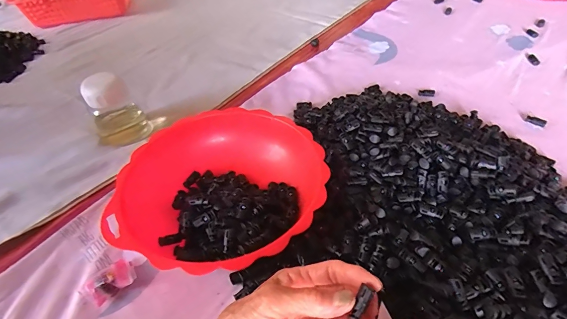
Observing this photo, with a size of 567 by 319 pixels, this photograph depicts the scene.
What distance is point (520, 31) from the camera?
2.483 ft

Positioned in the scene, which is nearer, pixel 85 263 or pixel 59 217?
pixel 85 263

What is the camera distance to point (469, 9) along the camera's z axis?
86.0 centimetres

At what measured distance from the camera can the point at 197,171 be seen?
0.48m

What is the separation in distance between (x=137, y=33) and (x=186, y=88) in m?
0.31

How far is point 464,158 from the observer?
409 mm

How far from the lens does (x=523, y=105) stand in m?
0.57

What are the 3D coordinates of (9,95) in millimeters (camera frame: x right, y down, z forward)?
(-540, -127, 666)

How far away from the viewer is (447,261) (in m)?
0.33

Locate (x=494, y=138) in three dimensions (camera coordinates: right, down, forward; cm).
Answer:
(29.0, -2.8, 46.4)

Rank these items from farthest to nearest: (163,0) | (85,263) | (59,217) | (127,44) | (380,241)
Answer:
1. (163,0)
2. (127,44)
3. (59,217)
4. (85,263)
5. (380,241)

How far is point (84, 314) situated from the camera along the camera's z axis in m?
0.36

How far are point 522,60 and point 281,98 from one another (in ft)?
1.61

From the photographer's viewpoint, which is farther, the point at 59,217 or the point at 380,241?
the point at 59,217

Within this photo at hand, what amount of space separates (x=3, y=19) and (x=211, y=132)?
866mm

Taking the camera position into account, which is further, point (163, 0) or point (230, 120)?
point (163, 0)

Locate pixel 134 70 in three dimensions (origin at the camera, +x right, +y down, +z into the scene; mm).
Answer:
(-316, -188, 717)

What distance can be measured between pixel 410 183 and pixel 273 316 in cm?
25.1

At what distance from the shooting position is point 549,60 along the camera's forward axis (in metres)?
0.66

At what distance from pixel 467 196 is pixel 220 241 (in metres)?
0.29

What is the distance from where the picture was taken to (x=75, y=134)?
0.57 meters

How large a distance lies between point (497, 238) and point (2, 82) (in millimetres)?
911

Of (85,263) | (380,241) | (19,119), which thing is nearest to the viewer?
(380,241)
